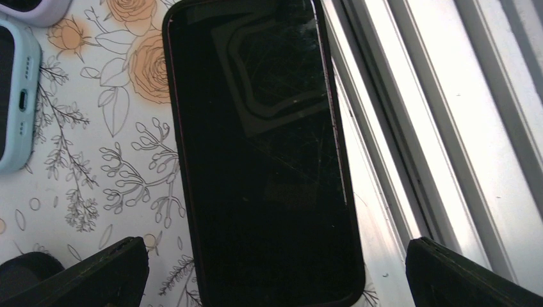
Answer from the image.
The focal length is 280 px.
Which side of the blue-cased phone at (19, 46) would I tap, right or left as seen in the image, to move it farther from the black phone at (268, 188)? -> right
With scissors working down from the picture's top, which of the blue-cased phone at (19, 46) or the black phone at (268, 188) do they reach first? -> the blue-cased phone
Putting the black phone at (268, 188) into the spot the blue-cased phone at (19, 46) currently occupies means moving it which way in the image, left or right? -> left
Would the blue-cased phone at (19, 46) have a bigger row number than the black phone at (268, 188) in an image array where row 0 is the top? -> no
